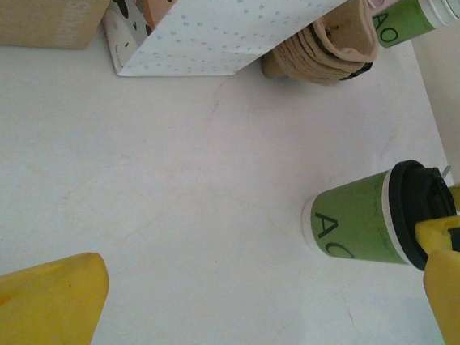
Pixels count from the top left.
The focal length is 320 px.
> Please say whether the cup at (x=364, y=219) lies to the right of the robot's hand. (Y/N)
Y
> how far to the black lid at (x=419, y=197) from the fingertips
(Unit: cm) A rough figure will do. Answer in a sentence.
The distance separating the black lid at (x=419, y=197) from the fingertips is 18 cm.
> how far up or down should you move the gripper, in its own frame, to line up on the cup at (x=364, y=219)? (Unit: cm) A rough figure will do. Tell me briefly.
It's 9 cm down in the gripper's frame.
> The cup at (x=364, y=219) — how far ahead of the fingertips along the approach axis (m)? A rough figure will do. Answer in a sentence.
The forward offset of the cup at (x=364, y=219) from the gripper's fingertips along the gripper's axis is 0.14 m.
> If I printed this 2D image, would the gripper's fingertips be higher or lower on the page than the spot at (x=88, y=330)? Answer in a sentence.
The gripper's fingertips are higher in the 2D image.
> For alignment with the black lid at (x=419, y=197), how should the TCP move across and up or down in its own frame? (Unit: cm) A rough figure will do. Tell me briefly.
The gripper should go 12 cm right and 6 cm down.
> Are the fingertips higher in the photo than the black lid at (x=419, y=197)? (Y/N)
N.
